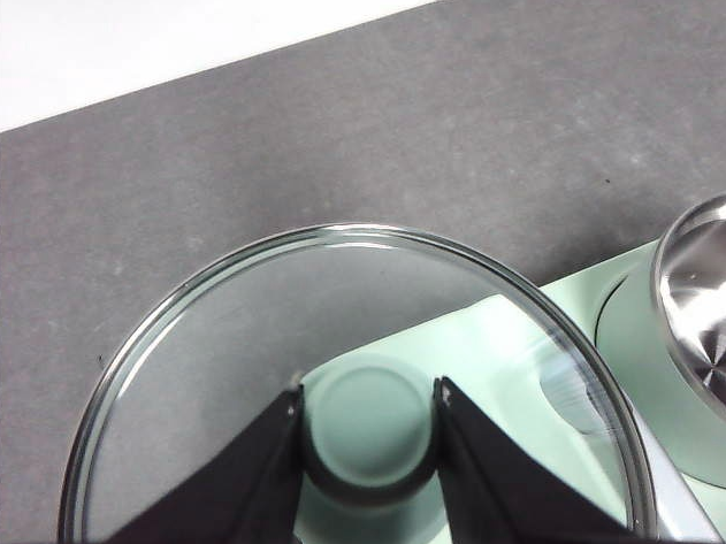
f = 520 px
1. Answer this for the image: the point at x=1, y=480 closer to the camera than the point at x=441, y=59? True or false?
true
2. Work out how far the lid located at x=337, y=374 is from the point at x=37, y=41. [centimeters] Round it.
48
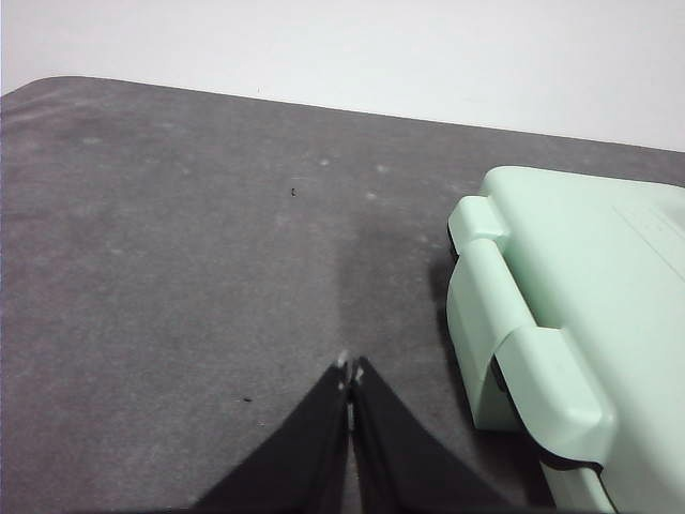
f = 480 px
3. Answer this for the image: the cooker located at x=567, y=311 closer to the camera than the point at x=352, y=190? True or false?
true
4. Work out how far the point at x=222, y=366 is from the cooker located at x=567, y=311. [centimeters] Round it.
18
